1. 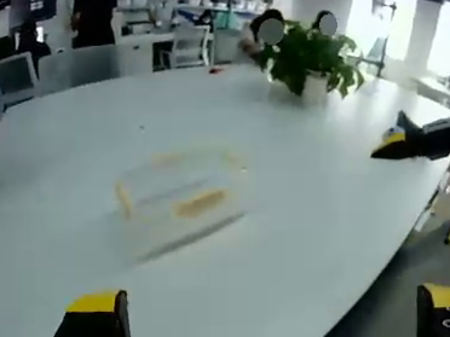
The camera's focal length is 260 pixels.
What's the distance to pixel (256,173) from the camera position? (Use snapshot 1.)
48.8 cm
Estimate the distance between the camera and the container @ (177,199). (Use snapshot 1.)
31.4 cm
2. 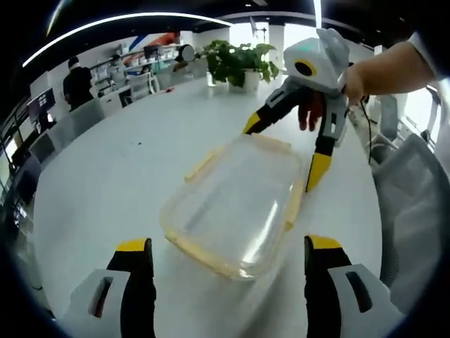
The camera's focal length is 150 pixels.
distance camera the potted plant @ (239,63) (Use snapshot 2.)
53.6 cm
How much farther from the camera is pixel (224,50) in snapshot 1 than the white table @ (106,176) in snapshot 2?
241.3 cm
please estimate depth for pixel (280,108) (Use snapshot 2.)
19.7 cm
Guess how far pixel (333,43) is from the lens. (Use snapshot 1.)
72.9 cm
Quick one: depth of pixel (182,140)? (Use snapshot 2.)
34.7 cm
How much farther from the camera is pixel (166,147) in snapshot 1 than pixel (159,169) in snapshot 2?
27.5 cm
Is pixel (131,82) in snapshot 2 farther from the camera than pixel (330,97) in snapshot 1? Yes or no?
Yes
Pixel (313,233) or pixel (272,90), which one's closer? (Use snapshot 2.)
Pixel (313,233)
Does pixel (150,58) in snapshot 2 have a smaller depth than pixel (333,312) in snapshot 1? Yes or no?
No
